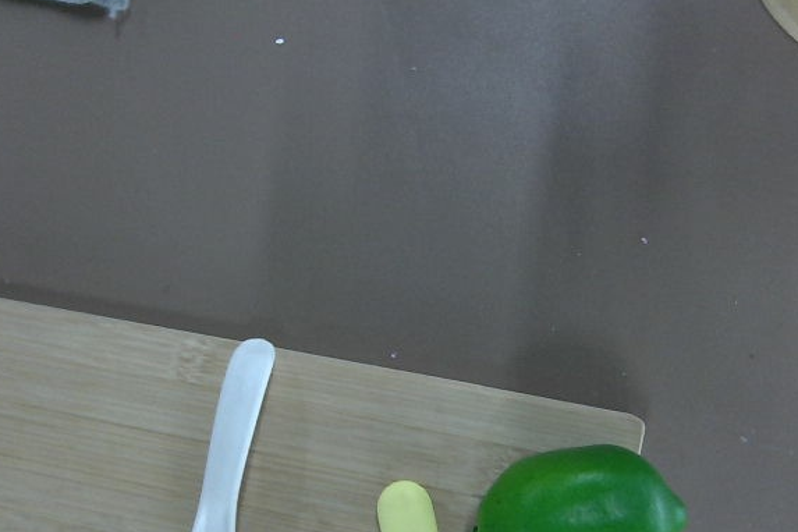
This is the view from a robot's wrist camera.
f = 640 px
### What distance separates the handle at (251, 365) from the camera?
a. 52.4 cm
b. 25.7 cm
b

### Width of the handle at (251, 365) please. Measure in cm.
1.5 cm

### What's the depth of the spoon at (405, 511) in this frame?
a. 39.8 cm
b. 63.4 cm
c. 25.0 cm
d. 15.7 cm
c

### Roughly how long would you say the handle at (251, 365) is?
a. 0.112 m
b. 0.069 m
b

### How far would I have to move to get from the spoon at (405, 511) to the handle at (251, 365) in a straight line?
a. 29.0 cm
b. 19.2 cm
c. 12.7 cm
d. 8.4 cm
d

